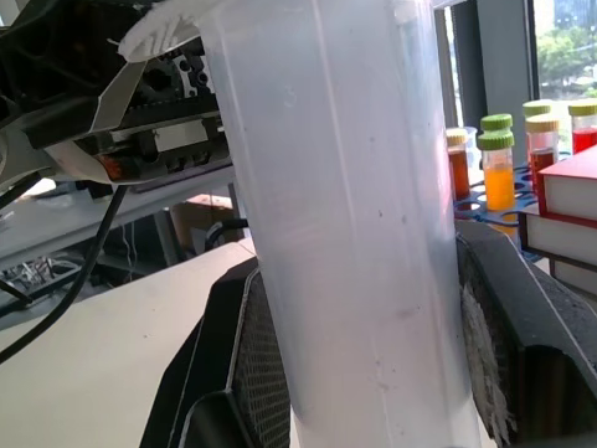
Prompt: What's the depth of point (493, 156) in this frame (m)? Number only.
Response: 0.450

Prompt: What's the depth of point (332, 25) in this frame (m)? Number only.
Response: 0.067

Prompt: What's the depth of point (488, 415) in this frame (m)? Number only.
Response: 0.076

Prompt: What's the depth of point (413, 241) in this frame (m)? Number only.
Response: 0.074

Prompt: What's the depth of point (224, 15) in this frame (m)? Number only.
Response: 0.070

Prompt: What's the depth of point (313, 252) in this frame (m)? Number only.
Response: 0.075

